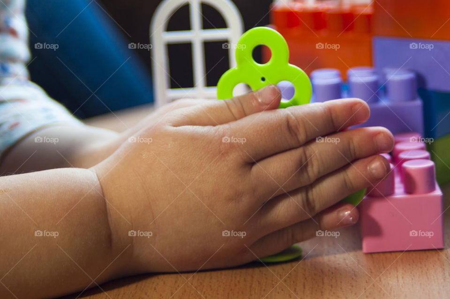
Input: Tell me the actual length of the green plastic toy key located at [264, 79]. [cm]
Output: 10.5
Input: Does the green plastic toy key located at [264, 79] measure less than 2 centimeters from side to side? (yes/no)
Output: No
Input: Give me the range from the camera to the green plastic toy key located at [264, 79]. [cm]
Output: 35.5
